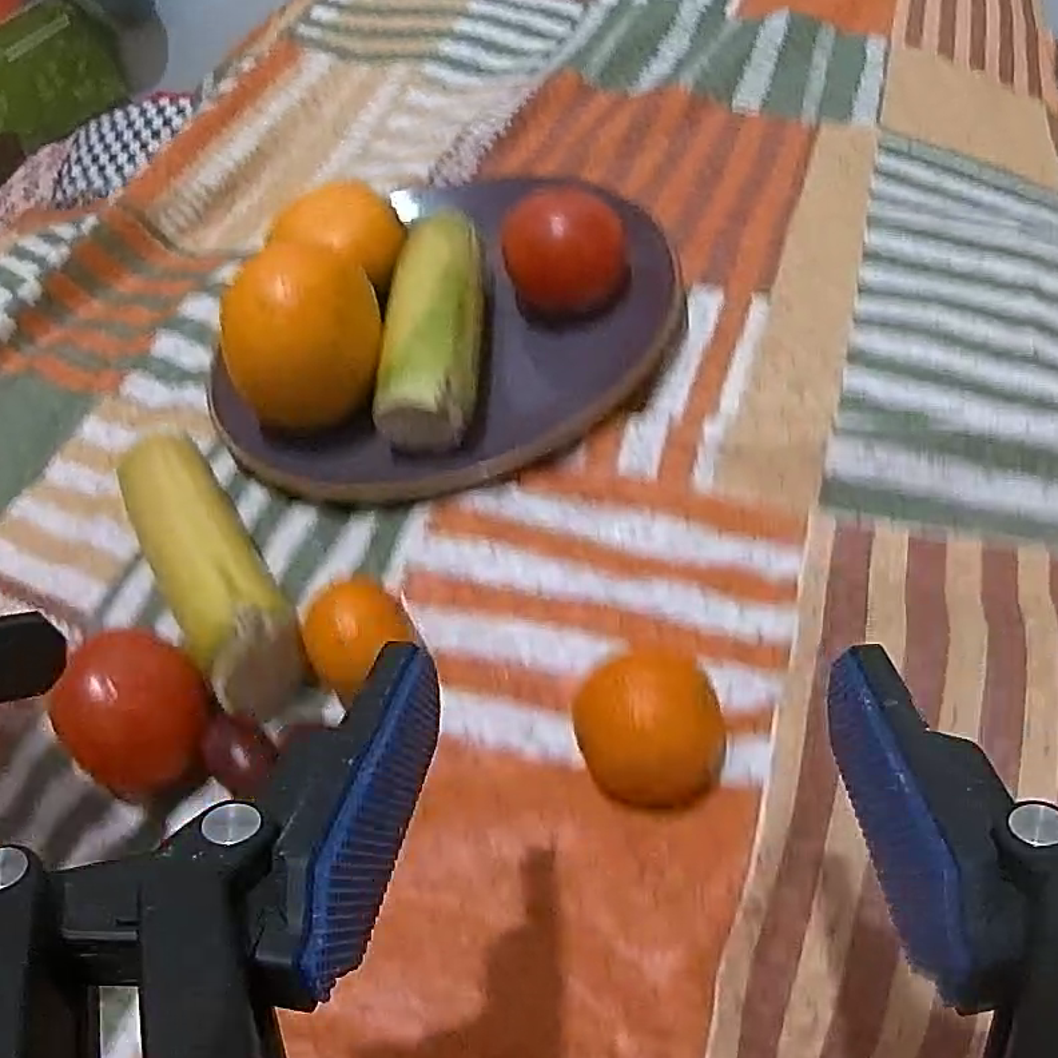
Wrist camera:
With the gripper fingers opening to 50 mm, is the orange at (648,720) narrow enough to fit between them? Answer yes or no.

Yes

Taking the red tomato at (128,701) as the reference point, is the orange at (648,720) to the right or to the left in the picture?

Right

